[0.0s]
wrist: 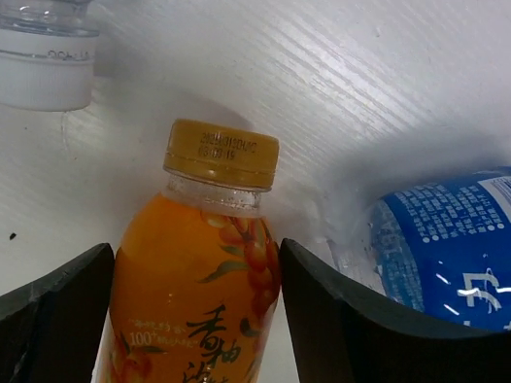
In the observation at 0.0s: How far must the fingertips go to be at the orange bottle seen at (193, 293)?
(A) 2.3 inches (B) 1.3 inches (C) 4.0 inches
B

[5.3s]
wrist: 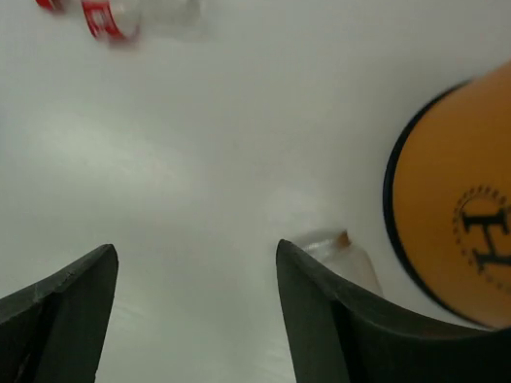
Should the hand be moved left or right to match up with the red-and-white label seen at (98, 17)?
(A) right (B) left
B

